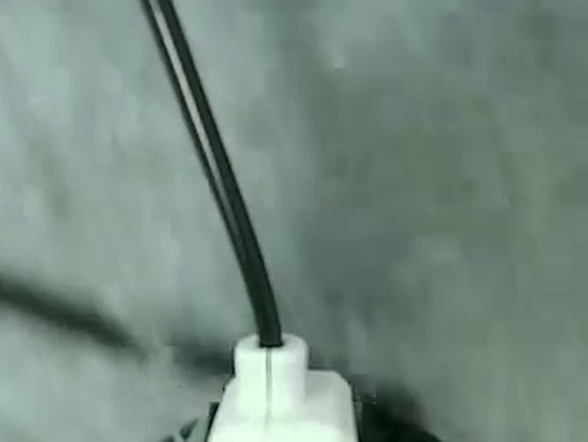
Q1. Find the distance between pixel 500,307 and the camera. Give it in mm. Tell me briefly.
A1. The scene depth at pixel 500,307 is 136 mm.

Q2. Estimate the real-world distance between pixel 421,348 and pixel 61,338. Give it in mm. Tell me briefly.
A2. Pixel 421,348 and pixel 61,338 sit about 66 mm from each other.

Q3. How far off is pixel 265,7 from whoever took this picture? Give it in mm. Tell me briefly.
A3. Measured from the camera, pixel 265,7 is 125 mm away.

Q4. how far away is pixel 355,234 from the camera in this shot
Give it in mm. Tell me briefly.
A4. The distance between the lens and pixel 355,234 is 136 mm.

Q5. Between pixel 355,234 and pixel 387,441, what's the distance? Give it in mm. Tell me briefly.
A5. The estimated distance from pixel 387,441 to pixel 355,234 is 38 mm.

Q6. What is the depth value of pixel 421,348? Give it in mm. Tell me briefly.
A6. Judging by eye, pixel 421,348 is 141 mm from the camera.

